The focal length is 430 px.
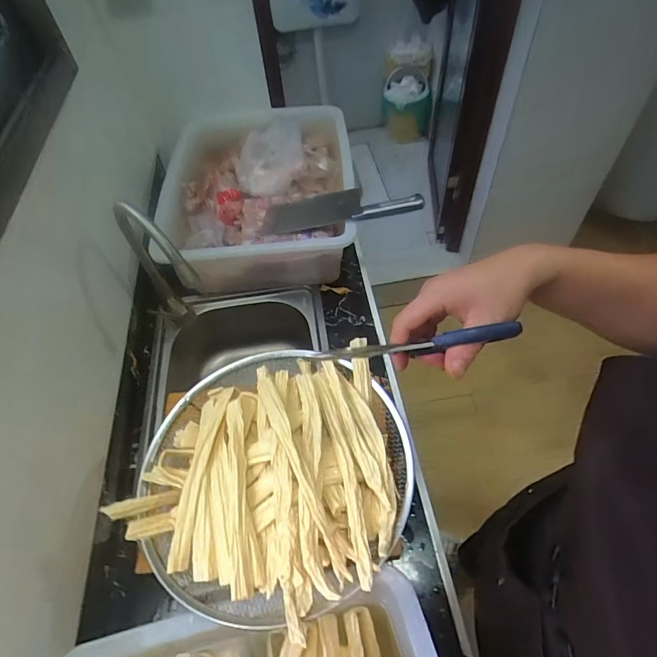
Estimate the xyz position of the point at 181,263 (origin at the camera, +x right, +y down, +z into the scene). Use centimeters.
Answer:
(-21.7, -9.6, 63.1)

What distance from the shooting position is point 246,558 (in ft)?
1.353

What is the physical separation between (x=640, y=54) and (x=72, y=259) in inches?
41.58

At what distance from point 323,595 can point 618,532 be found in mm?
250

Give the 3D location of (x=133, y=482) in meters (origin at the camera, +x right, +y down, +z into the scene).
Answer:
(-0.323, 0.254, 0.707)

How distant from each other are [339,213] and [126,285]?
430 mm

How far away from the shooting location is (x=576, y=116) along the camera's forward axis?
87.3 centimetres

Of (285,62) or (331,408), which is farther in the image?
(285,62)

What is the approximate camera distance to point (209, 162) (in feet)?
3.762

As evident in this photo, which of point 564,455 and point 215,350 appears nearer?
point 215,350

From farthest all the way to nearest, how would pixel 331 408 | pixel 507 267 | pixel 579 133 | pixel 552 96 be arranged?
pixel 579 133 → pixel 552 96 → pixel 331 408 → pixel 507 267

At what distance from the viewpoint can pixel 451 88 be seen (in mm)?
996

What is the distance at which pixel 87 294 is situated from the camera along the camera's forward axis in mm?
725

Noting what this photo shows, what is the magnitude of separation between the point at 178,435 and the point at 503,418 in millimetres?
1136

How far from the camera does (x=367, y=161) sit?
124.7 cm

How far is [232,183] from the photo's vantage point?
0.956 metres

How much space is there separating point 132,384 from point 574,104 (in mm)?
1008

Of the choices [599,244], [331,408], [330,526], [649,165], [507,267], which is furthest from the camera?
[599,244]

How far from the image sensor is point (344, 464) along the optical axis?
18.00 inches

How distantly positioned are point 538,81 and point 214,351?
2.928ft

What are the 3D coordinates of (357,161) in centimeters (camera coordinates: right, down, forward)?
(8.3, -48.3, 123.0)

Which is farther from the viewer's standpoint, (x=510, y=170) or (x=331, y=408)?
(x=510, y=170)

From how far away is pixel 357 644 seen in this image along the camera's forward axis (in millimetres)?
497
